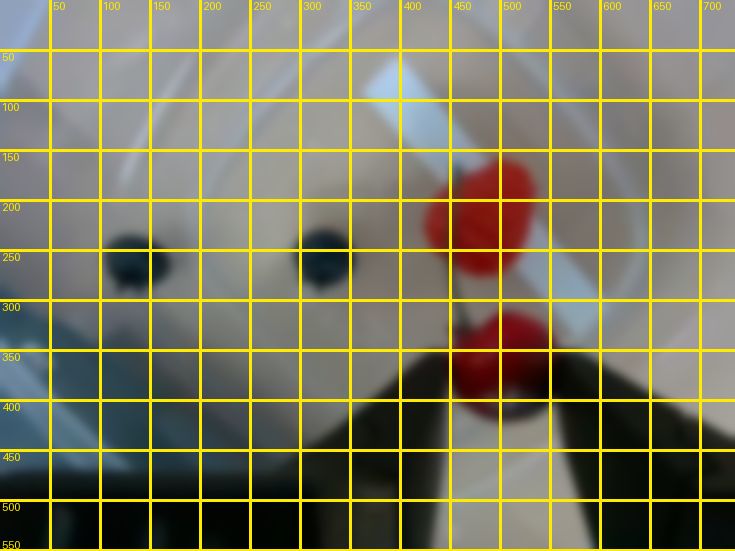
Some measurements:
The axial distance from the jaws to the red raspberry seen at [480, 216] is 0.5 inches.
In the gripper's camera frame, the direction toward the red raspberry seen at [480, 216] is up.
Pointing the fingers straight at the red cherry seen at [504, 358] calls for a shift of 0.1 inches to the right and 0.4 inches up.
